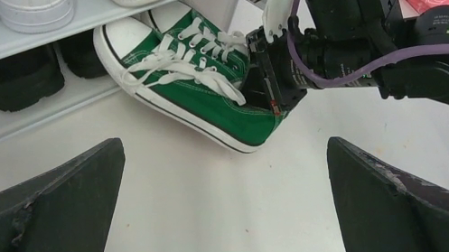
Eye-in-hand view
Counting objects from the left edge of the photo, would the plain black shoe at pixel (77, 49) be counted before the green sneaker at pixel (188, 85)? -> Yes.
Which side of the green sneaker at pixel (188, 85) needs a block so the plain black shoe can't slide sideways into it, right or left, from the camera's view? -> Left.
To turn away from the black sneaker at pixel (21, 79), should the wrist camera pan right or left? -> Right.
